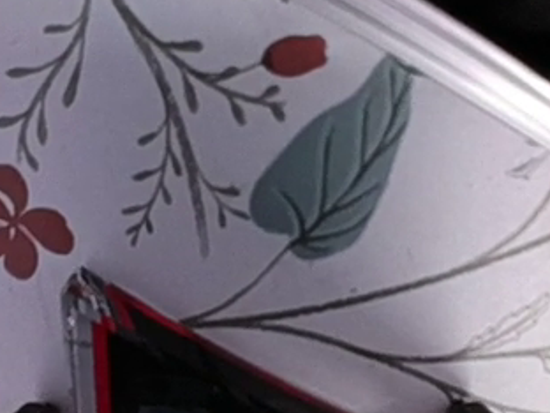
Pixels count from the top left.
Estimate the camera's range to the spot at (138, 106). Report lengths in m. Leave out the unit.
0.08
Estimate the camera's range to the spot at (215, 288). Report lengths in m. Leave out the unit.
0.09
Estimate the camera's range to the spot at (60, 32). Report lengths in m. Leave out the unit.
0.07
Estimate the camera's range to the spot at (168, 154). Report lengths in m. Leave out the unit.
0.08
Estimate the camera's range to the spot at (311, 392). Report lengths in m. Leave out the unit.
0.10
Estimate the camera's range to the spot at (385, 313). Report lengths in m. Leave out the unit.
0.09
